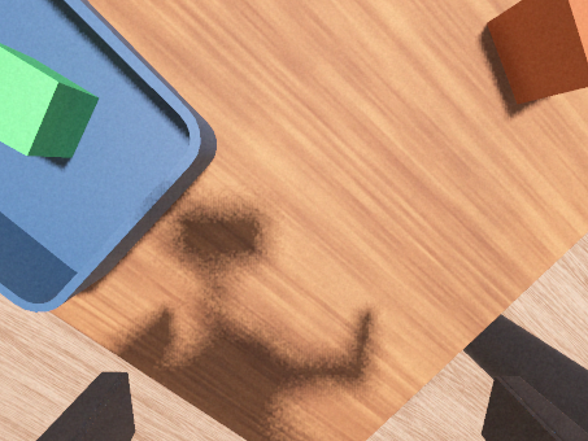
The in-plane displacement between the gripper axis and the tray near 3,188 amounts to 139mm to the left and 50mm up.
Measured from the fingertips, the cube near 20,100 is 145mm away.
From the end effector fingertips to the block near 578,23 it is 157mm.
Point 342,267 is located 95mm from the end effector's fingertips.
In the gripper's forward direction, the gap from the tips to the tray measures 84mm.
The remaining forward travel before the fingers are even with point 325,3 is 95mm.
